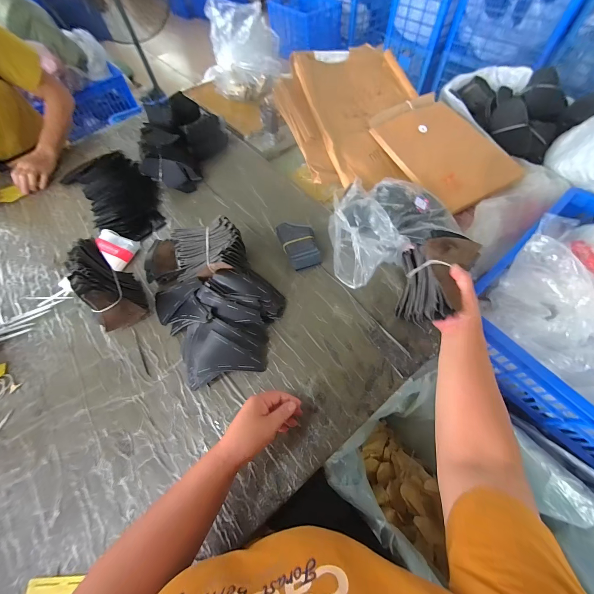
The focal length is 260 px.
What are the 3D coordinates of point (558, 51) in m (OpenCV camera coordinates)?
(1.476, -1.384, 1.478)

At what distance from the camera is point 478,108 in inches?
31.46

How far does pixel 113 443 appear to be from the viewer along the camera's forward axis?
1.496 ft

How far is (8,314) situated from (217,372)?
53.5 centimetres

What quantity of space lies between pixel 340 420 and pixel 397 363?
0.489 ft

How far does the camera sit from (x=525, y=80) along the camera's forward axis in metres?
0.877

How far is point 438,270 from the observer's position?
0.428 meters

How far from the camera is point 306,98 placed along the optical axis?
712mm

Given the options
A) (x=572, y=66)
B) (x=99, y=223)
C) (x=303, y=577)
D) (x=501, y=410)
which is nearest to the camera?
(x=303, y=577)

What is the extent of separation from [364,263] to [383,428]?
0.656 m

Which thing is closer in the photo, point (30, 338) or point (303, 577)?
point (303, 577)

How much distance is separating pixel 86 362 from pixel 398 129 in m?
0.963

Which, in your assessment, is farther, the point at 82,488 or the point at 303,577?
the point at 82,488

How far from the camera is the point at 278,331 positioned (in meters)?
0.534

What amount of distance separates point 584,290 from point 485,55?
216.1cm

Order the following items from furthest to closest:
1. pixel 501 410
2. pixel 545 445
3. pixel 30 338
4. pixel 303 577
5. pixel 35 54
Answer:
pixel 35 54, pixel 30 338, pixel 545 445, pixel 501 410, pixel 303 577

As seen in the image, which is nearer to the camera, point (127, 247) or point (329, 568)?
point (329, 568)

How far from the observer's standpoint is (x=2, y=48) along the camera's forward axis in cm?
69.4

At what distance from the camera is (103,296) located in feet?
1.610

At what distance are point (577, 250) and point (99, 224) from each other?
3.499 feet

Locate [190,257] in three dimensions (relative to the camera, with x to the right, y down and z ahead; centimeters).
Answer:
(-23.1, -8.6, 57.0)

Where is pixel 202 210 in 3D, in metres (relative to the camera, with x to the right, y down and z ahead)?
(-0.255, -0.233, 0.706)

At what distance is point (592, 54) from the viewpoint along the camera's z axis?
143.0 cm
